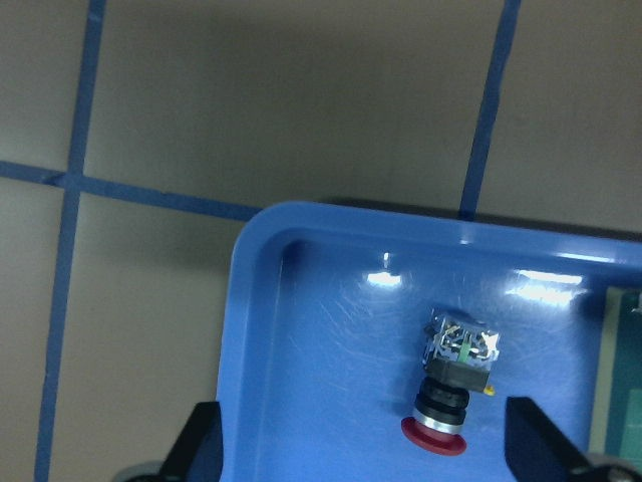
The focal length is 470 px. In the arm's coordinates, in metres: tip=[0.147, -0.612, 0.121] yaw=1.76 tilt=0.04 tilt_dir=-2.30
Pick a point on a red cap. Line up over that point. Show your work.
Red cap: pixel (444, 444)
Spot straight below the gripper: (350, 317)
Error right in the picture ≈ 0.052 m
Error up in the picture ≈ -0.066 m
Picture right, in the arm's axes = (cos(yaw), sin(yaw)) = (cos(1.76), sin(1.76)) = (-0.188, 0.982)
Picture up, in the arm's axes = (-sin(yaw), cos(yaw)) = (-0.982, -0.188)
Move = error right × picture right + error up × picture up = 0.052 × (-0.188, 0.982) + (-0.066) × (-0.982, -0.188) = (0.055, 0.063) m
New position = tip + move = (0.147, -0.612) + (0.055, 0.063) = (0.202, -0.549) m
Length of the move = √(0.055² + 0.063²) = 0.084 m
Lined up before moving (within 0.02 m)? 0.084 ≥ 0.02, so no
